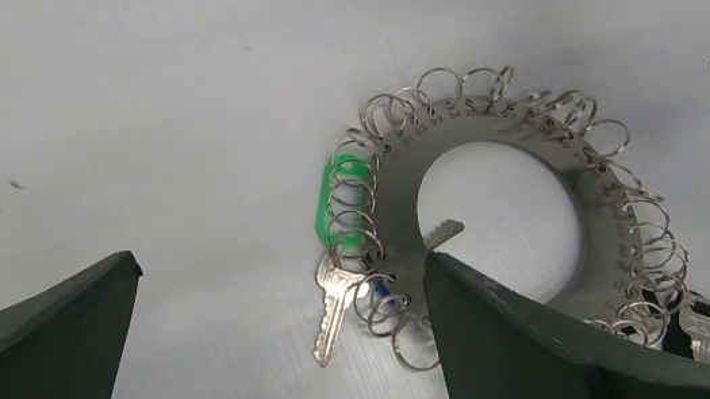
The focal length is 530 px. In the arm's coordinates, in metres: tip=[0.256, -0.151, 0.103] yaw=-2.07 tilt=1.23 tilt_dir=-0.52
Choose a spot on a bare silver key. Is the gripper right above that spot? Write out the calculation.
Bare silver key: pixel (333, 311)
Spot straight below the gripper: (270, 311)
Gap right in the image ≈ 0.027 m
Gap up in the image ≈ 0.000 m
Image right, in the arm's axes = (cos(yaw), sin(yaw)) = (cos(-2.07), sin(-2.07)) = (-0.479, -0.878)
Image up, in the arm's axes = (-sin(yaw), cos(yaw)) = (0.878, -0.479)
Move = gap right × image right + gap up × image up = 0.027 × (-0.479, -0.878) + 0.000 × (0.878, -0.479) = (-0.013, -0.024) m
New position = tip + move = (0.256, -0.151) + (-0.013, -0.024) = (0.243, -0.175) m
Length of the move = √((-0.013)² + (-0.024)²) = 0.027 m
Lined up (within 0.02 m)? 0.027 ≥ 0.02, so no
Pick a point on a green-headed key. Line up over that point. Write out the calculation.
Green-headed key: pixel (342, 207)
Spot straight below the gripper: (270, 311)
Gap right in the image ≈ 0.033 m
Gap up in the image ≈ 0.049 m
Image right, in the arm's axes = (cos(yaw), sin(yaw)) = (cos(-2.07), sin(-2.07)) = (-0.479, -0.878)
Image up, in the arm's axes = (-sin(yaw), cos(yaw)) = (0.878, -0.479)
Move = gap right × image right + gap up × image up = 0.033 × (-0.479, -0.878) + 0.049 × (0.878, -0.479) = (0.027, -0.052) m
New position = tip + move = (0.256, -0.151) + (0.027, -0.052) = (0.283, -0.203) m
Length of the move = √(0.027² + (-0.052)²) = 0.059 m
Lined up before the move (within 0.02 m)? 0.059 ≥ 0.02, so no
